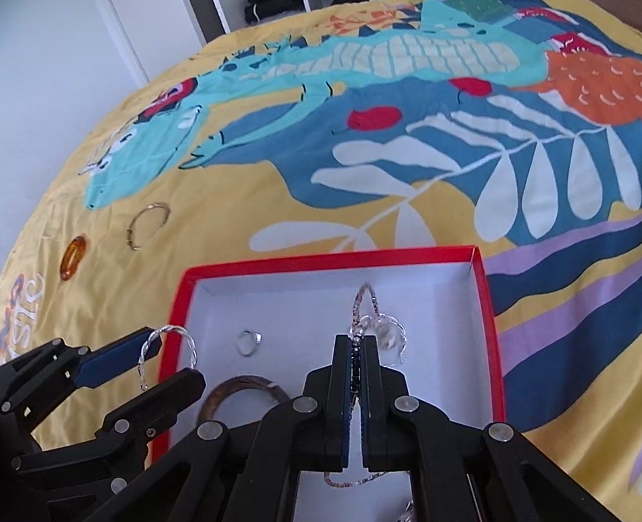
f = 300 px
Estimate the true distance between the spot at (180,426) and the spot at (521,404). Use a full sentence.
The actual distance between the spot at (180,426) and the spot at (521,404) is close to 23 cm.
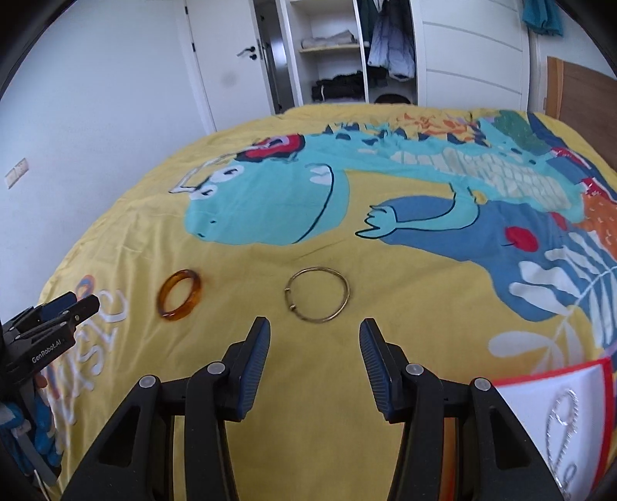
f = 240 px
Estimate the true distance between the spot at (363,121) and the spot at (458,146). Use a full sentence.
The actual distance between the spot at (363,121) and the spot at (458,146) is close to 31 cm.
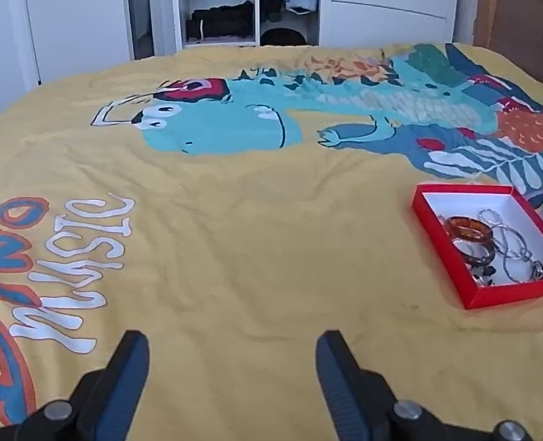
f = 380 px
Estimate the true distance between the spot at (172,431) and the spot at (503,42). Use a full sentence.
The actual distance between the spot at (172,431) and the spot at (503,42) is close to 177 cm.
